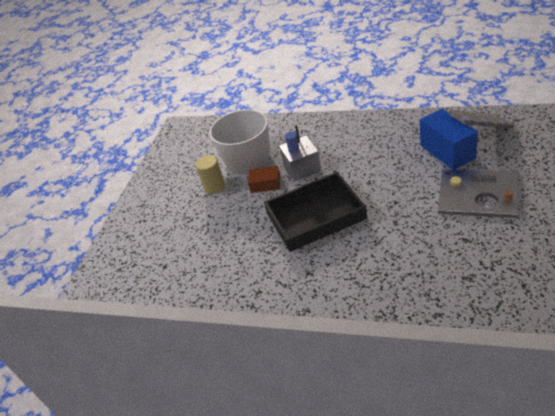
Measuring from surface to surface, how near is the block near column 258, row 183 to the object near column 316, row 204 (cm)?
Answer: 5.2
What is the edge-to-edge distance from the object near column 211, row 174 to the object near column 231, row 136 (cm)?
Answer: 1.9
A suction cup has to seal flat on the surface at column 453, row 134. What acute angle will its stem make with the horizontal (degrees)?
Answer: 90
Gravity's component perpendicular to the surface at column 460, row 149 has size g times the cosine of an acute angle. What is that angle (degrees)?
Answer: 90
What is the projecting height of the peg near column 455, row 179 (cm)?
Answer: 0.7
